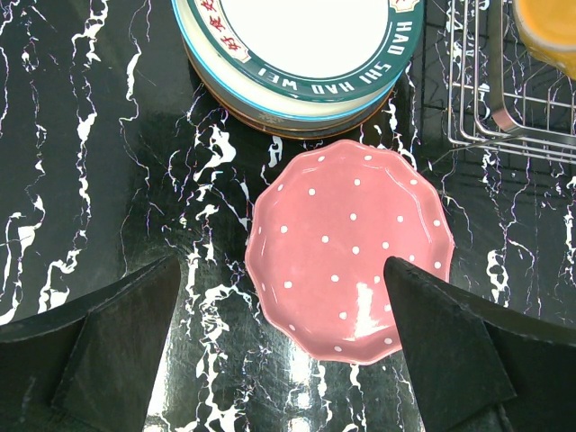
Input: how far do I still have to push forward to be even with the pink dotted plate at pixel (348, 206)
Output: 13.9 centimeters.
Input: how far do I still have to push forward to be even with the top plate at pixel (310, 49)
Output: 20.7 centimeters.
Input: Which way must you shift to be aligned with the pink dotted plate at pixel (348, 206): left or right?
Output: Right.
Input: Identify whether the top plate at pixel (310, 49) is left or right of the gripper in the image.
Output: Right.
